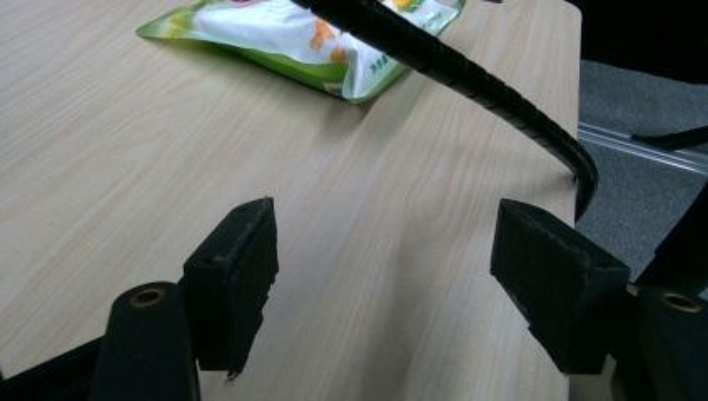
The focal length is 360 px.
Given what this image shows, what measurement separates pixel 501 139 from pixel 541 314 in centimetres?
16.6

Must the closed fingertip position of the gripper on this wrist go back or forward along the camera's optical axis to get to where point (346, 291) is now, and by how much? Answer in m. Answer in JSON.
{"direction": "forward", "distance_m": 0.048}

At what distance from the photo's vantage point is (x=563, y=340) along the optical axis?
7.4 cm

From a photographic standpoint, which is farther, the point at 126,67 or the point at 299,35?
the point at 126,67

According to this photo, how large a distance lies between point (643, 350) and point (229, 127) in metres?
0.215

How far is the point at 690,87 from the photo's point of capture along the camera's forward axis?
1.357 meters

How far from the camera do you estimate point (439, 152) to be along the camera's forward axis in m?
0.216

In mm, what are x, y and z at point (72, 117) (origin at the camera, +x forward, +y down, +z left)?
(220, -51, 172)

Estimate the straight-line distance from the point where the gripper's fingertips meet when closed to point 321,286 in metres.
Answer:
0.063

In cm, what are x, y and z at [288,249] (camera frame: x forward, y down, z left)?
(17.3, 2.3, 3.2)

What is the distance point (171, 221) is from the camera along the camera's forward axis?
0.589ft

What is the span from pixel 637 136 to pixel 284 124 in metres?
1.366

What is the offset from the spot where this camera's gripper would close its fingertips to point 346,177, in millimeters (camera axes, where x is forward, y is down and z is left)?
(87, -20, 14)

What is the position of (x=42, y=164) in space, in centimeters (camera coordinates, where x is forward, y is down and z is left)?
(19.7, -2.0, 17.1)

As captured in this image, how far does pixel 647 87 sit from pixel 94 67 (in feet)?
5.624

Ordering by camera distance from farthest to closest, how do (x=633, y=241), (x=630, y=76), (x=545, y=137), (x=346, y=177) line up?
(x=630, y=76) > (x=633, y=241) > (x=346, y=177) > (x=545, y=137)

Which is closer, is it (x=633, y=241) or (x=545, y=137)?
(x=545, y=137)

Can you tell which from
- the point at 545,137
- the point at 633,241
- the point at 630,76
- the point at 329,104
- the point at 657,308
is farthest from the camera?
the point at 630,76

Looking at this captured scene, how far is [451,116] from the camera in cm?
23.6

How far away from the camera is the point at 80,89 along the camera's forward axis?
0.236 meters

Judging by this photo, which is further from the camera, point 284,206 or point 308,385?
point 284,206

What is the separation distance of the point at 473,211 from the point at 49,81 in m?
0.284

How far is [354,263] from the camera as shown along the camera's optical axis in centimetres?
17.1

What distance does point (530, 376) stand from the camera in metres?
0.144

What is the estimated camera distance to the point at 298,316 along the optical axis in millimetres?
154

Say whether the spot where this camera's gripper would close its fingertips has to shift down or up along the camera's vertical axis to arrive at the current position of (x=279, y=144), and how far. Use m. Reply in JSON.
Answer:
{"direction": "up", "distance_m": 0.041}

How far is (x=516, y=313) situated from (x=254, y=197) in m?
0.138
